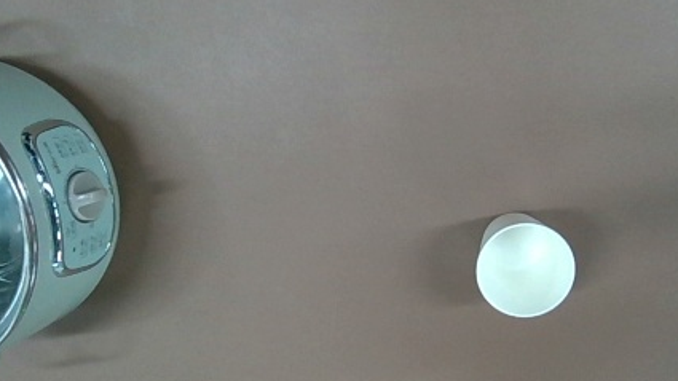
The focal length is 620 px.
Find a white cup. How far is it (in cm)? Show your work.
Location: (524, 260)
Endpoints: (514, 316), (537, 222)
Apparent size = sqrt((537 - 514)^2 + (316 - 222)^2) = 97 px
Real size ≈ 7.7 cm
Depth = focal length * real size / apparent size = 620 * 7.7 / 97 = 49.2 cm
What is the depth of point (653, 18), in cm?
52.3
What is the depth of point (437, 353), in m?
0.59
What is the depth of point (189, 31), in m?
0.54
